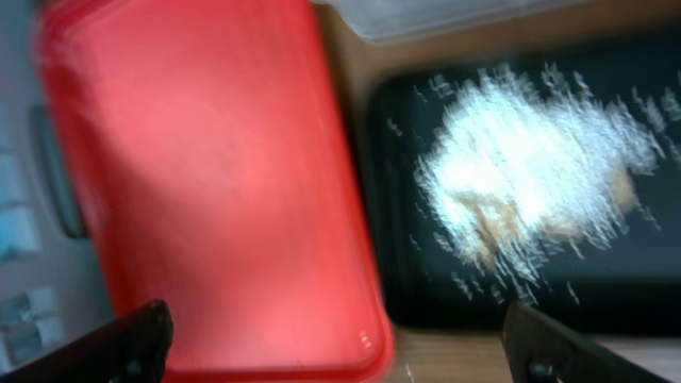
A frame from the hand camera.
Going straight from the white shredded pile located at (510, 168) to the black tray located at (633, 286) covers 11.5 cm.
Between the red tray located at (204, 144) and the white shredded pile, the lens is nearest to the white shredded pile.
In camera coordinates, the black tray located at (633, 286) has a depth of 23.4 cm.
